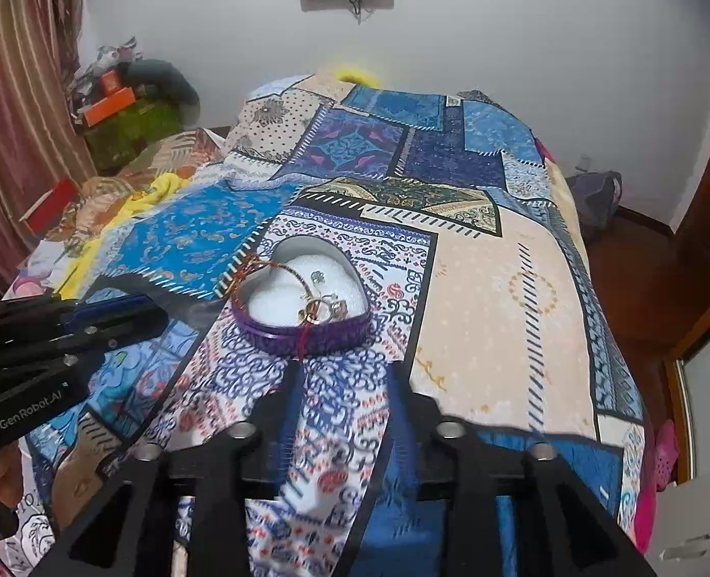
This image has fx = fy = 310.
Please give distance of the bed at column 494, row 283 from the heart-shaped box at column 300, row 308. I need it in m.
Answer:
0.182
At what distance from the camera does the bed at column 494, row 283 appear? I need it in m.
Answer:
0.280
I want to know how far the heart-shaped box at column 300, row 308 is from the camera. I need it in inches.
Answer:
8.9
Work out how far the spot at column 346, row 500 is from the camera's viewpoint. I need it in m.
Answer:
0.144
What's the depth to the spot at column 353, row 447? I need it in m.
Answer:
0.171
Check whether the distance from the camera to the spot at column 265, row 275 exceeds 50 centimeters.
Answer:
No.
